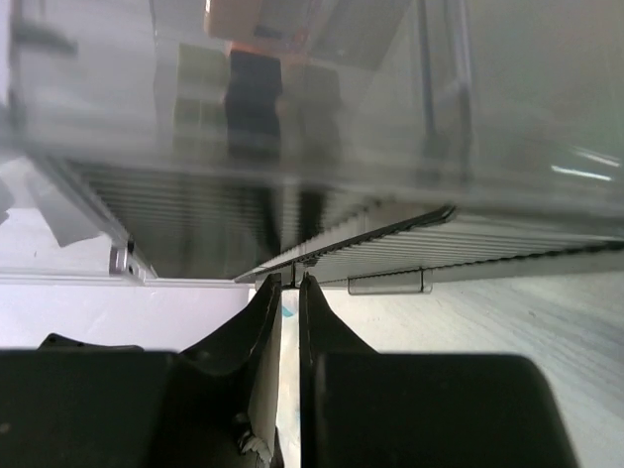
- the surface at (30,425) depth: 3.0 cm
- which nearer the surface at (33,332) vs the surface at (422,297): the surface at (422,297)
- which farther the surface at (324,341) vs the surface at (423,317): the surface at (423,317)
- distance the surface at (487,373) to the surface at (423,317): 21.0 cm
